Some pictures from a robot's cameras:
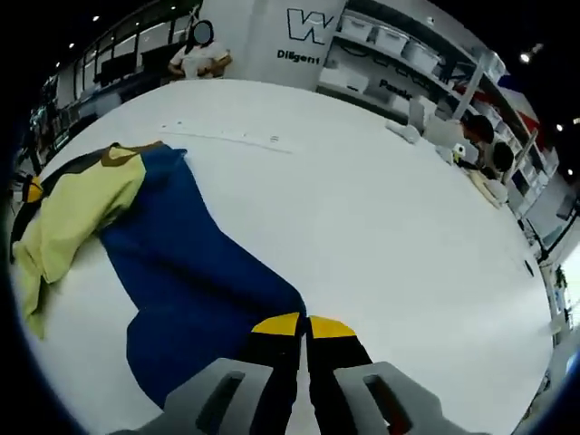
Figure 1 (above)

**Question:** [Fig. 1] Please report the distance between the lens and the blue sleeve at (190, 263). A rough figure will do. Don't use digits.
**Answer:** twelve centimetres

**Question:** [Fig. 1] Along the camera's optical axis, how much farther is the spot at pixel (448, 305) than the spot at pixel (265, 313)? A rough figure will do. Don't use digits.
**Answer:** four centimetres

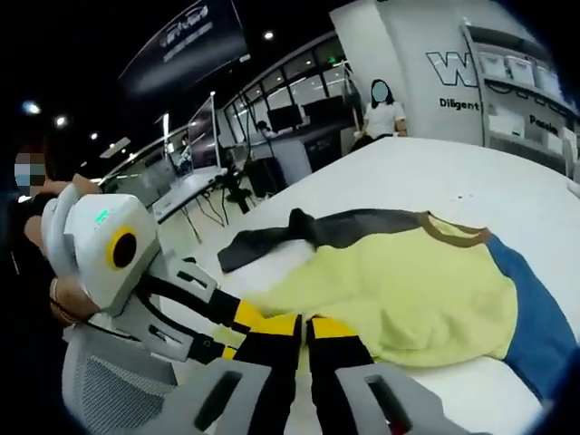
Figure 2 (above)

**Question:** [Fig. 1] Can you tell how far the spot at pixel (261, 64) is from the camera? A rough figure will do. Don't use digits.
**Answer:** one hundred sixty-eight centimetres

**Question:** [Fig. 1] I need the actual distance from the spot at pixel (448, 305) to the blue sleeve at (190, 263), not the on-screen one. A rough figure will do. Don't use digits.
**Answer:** twenty-six centimetres

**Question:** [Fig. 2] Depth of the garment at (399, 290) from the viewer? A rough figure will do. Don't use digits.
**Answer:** twenty centimetres

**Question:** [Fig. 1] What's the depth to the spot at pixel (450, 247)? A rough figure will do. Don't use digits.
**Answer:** twenty-three centimetres

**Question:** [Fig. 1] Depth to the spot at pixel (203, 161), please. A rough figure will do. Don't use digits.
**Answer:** twenty-two centimetres

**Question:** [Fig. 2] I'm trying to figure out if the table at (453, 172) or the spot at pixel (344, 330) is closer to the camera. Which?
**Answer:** the spot at pixel (344, 330)

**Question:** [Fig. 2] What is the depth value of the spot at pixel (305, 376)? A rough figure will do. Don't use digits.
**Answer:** fifteen centimetres

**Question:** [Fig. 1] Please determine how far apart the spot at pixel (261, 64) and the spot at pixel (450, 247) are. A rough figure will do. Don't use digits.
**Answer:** two hundred fifty-nine centimetres

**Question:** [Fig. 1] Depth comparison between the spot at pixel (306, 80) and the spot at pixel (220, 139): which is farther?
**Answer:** the spot at pixel (306, 80)

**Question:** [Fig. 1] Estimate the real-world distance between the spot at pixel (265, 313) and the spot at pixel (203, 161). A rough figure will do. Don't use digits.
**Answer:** twenty centimetres

